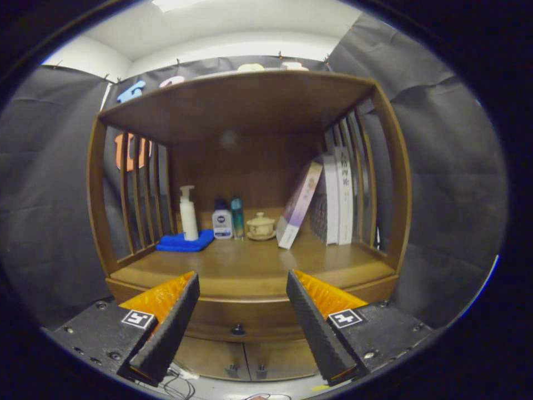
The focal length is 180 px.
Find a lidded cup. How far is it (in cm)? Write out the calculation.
Location: (261, 227)
Endpoints: (246, 227), (275, 225)
Size in pixels = √((275 − 246)² + (227 − 225)²) = 29 px
Real size ≈ 8.2 cm
Depth = focal length × real size ÷ size in pixels = 180 × 8.2 ÷ 29 = 50.9 cm
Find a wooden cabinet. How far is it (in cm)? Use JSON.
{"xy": [247, 105], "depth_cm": 32.1}
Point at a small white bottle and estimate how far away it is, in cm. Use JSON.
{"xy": [222, 224], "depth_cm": 54.2}
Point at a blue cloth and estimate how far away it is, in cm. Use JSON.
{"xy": [182, 244], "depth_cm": 44.3}
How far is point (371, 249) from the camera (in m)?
0.29
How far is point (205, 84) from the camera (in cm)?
22.3
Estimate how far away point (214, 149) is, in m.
0.56
